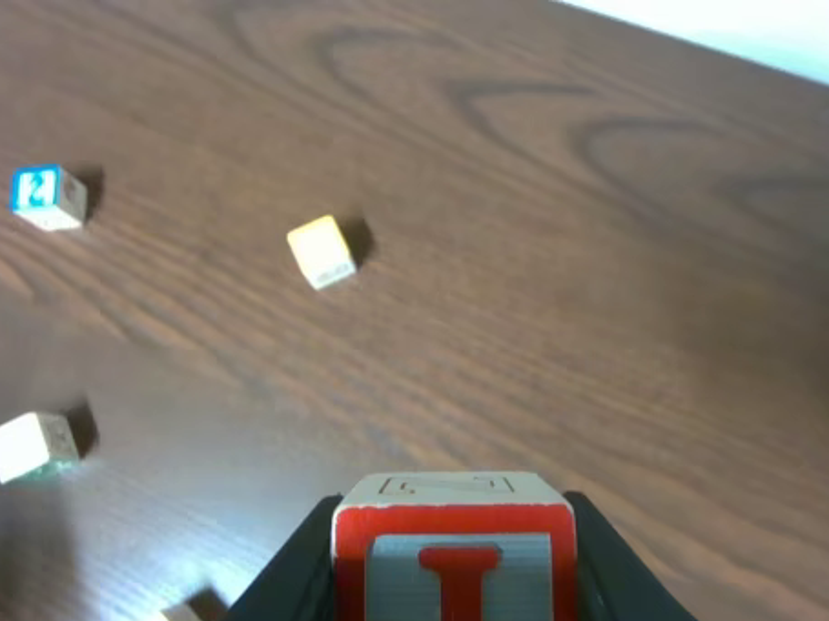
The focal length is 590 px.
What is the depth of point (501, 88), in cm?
41.7
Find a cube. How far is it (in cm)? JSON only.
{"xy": [46, 199], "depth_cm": 37.0}
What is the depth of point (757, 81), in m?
0.413
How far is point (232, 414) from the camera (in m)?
0.363
